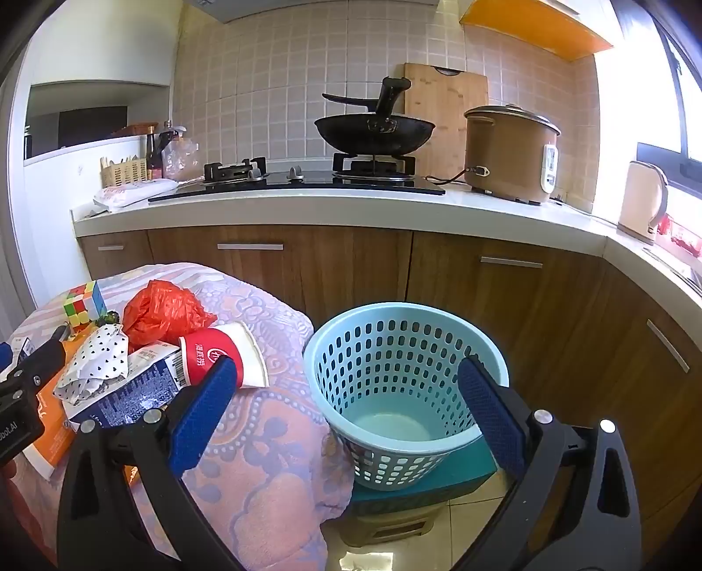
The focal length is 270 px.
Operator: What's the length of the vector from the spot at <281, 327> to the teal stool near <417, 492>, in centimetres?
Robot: approximately 36.5 centimetres
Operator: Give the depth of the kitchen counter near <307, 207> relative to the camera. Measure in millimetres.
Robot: approximately 436 millimetres
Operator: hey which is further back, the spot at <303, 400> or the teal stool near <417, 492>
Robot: the teal stool near <417, 492>
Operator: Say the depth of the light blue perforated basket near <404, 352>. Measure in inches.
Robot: approximately 18.6 inches
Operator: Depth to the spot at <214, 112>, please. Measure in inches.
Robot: approximately 33.7 inches
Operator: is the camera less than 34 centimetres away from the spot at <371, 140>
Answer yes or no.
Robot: no
